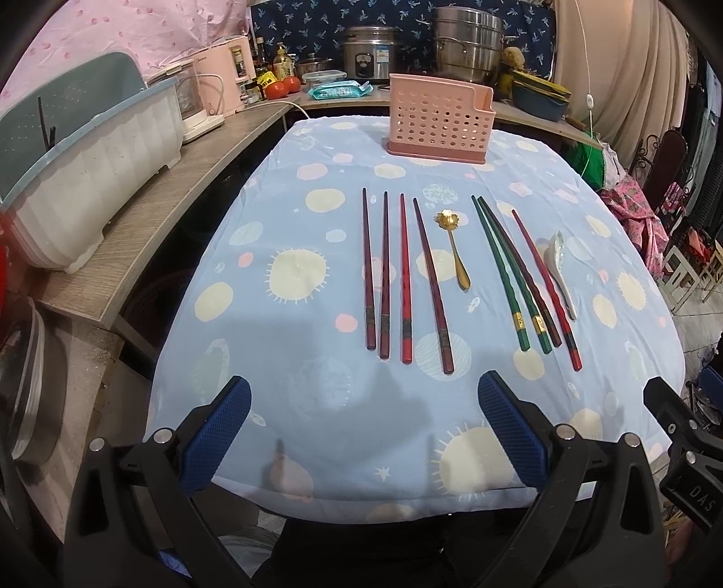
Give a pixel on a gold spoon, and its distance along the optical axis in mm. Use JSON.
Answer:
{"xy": [454, 248], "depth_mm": 298}

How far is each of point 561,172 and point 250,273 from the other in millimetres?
633

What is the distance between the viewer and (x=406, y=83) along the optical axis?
13.57 inches

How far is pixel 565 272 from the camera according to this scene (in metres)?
0.273

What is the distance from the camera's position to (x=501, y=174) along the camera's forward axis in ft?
1.345

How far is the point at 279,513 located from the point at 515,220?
41.7 centimetres

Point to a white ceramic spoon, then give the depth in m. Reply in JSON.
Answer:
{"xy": [561, 272], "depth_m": 0.274}

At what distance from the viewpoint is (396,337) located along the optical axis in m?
0.233

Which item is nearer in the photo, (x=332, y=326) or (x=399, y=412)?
(x=399, y=412)

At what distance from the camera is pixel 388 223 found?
0.324 meters

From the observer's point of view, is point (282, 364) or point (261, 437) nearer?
point (261, 437)

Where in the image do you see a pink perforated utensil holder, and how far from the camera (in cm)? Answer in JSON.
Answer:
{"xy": [435, 119], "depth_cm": 39.0}

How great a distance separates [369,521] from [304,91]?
1.174 m

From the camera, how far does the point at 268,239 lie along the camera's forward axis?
314 mm

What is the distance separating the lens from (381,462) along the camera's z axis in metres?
0.172

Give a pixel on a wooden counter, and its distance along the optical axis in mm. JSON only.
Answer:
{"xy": [149, 217], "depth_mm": 296}

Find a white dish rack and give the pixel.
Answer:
[90, 158]

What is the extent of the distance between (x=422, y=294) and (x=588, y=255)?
265 mm

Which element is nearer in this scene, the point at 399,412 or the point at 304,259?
the point at 399,412

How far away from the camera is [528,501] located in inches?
5.49

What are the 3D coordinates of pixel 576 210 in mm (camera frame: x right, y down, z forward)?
(368, -143, 356)

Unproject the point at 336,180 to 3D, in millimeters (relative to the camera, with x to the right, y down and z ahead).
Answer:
(-38, -167, 388)

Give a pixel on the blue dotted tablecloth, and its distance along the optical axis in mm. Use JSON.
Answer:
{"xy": [298, 399], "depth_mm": 202}
